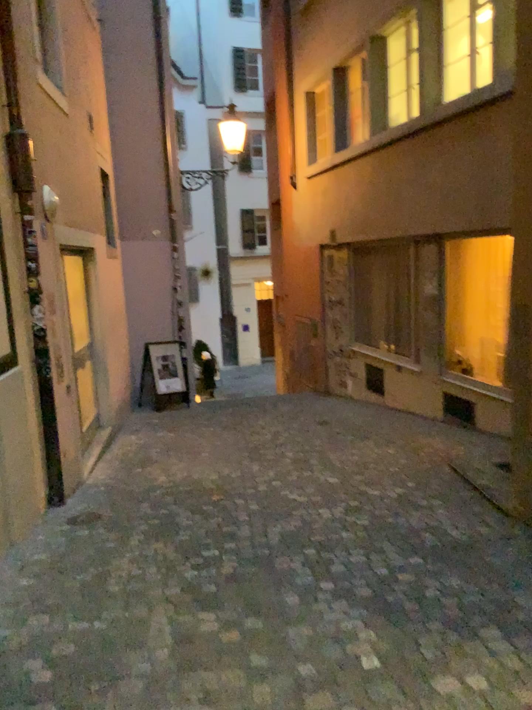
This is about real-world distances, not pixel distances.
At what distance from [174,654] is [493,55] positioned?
3580 millimetres

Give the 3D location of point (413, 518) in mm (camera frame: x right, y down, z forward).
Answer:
(955, 1105, 3809)

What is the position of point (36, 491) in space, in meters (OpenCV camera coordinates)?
(-1.58, 0.99, 4.08)

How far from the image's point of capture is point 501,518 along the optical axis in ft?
12.3

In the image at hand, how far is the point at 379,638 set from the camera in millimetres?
2488

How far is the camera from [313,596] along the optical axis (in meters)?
2.87

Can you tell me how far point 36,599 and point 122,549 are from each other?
2.34ft

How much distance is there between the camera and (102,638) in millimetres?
2496

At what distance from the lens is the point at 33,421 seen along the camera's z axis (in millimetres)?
4176

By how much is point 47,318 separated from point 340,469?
2.67m

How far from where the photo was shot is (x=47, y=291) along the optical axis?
4.66m

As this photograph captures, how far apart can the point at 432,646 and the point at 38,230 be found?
3.78m

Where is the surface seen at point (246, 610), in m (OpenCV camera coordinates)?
(-0.08, 1.21, 2.73)

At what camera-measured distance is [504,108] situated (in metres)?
3.70

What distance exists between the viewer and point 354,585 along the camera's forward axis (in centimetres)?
299

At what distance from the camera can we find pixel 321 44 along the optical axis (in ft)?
10.7

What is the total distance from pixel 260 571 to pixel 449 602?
96cm

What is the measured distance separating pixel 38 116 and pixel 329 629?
4386mm
